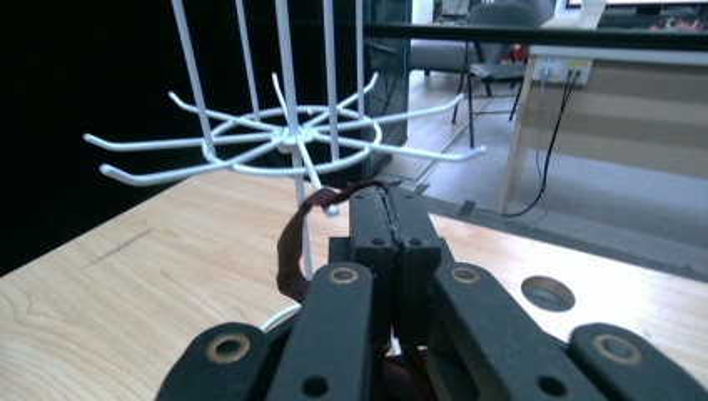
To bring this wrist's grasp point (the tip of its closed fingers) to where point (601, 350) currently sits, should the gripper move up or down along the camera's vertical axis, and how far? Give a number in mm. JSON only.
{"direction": "down", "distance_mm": 16}

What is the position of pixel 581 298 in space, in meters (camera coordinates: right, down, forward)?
(0.226, 0.097, 0.356)

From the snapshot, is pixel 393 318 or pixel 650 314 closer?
pixel 393 318

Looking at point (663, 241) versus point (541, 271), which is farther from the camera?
point (663, 241)

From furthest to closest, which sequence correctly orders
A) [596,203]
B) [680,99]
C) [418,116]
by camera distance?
1. [596,203]
2. [680,99]
3. [418,116]

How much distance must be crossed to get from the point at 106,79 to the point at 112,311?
73.6 cm

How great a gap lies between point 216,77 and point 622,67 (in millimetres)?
1288

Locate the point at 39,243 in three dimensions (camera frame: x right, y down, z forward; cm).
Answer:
(-71.5, 9.8, 82.0)

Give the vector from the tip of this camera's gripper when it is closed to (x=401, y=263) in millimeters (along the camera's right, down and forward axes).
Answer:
(2, 7, -32)

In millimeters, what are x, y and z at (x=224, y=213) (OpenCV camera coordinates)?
(-181, 18, 509)

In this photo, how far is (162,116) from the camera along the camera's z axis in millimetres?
1018

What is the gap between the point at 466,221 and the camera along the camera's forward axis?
156.7 centimetres

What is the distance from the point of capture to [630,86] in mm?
1145

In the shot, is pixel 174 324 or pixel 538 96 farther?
pixel 538 96

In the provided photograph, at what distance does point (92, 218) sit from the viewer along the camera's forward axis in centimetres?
91.0

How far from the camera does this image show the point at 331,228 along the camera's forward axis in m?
0.470

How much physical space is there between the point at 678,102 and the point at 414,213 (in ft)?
4.751

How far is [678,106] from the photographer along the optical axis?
1.115 m

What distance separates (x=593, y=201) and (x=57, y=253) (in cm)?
193.0

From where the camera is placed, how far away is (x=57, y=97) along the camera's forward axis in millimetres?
791

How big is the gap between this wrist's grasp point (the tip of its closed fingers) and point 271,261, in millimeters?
329

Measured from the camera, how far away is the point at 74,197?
862mm

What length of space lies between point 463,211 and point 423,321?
1.636 meters

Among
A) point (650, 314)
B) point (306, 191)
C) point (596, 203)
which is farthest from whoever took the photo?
point (596, 203)

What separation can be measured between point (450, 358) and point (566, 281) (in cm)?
37.0

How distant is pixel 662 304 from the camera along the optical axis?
0.344 m

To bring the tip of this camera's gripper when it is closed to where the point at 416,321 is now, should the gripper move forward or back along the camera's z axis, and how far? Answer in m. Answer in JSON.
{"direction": "back", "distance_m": 0.030}
